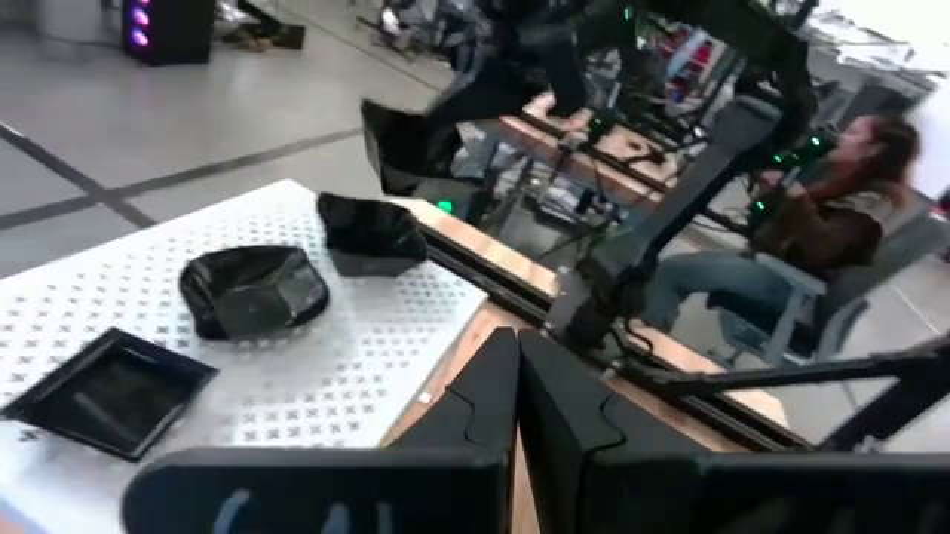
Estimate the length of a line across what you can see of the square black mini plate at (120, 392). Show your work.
True size ≈ 5.6 cm
Opposite edges: (88, 444), (131, 336)
Size in pixels = √((131 - 88)² + (444 - 336)²) = 116 px
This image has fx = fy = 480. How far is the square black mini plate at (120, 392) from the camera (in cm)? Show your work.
Distance = focal length × true size / size in pixels = 480 × 5.6 / 116 = 23.2 cm
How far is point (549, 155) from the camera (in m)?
1.63
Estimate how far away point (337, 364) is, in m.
0.31
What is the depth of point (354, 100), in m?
3.62
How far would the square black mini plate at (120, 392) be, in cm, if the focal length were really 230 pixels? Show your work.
Distance = focal length × true size / size in pixels = 230 × 5.6 / 116 = 11.1 cm
